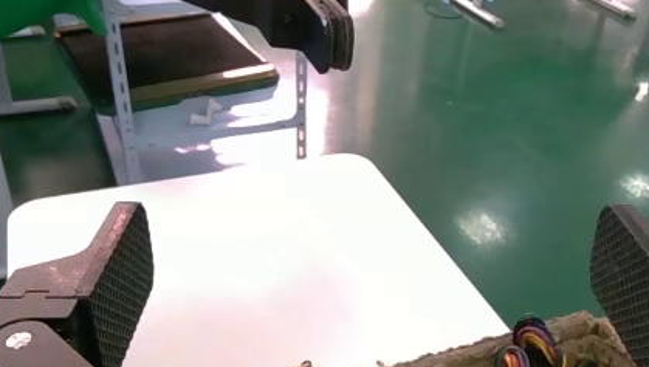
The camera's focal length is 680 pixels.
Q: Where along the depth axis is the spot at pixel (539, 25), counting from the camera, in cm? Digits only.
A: 337.8
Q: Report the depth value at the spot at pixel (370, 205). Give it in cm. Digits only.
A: 104.2
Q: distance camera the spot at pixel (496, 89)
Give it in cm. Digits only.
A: 278.5
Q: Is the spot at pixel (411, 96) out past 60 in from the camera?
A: yes
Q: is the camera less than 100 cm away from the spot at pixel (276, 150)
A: no
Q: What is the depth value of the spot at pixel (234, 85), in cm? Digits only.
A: 195.3
